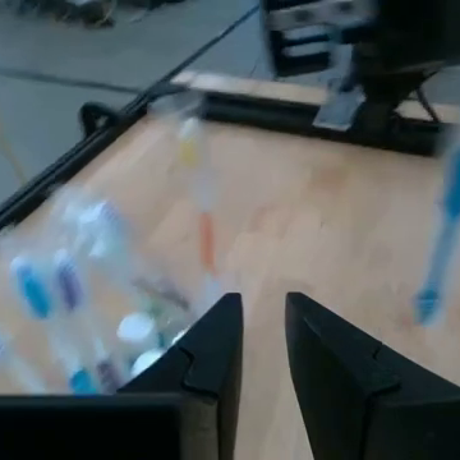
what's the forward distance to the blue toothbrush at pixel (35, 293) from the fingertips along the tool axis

6.7 centimeters

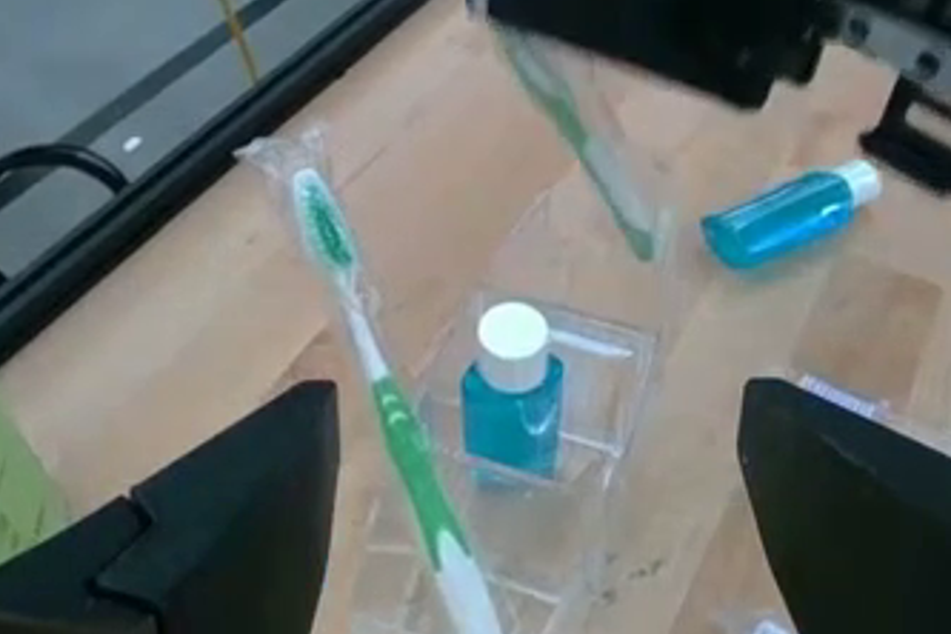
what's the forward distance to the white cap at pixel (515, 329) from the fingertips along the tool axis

18.6 centimeters

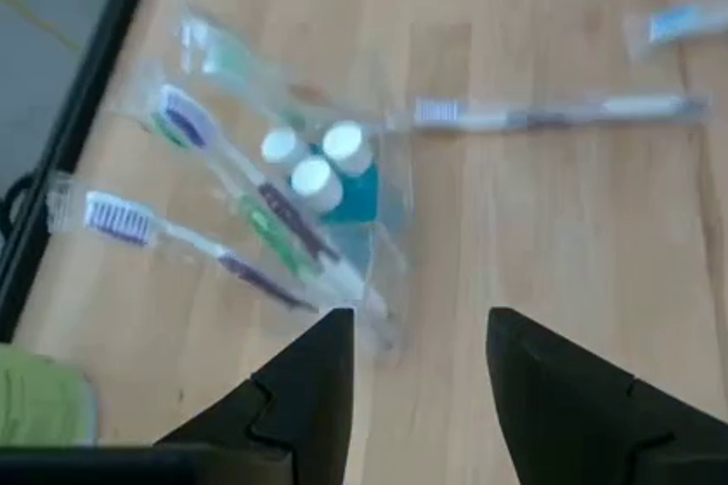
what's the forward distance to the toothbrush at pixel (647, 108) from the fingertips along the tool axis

26.9 centimeters

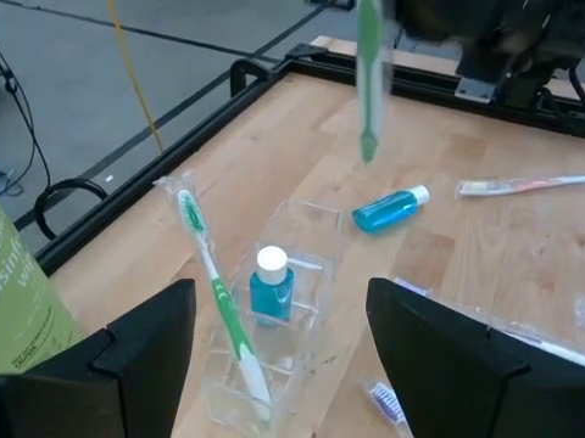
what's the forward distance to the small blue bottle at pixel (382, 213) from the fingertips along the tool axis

31.1 centimeters

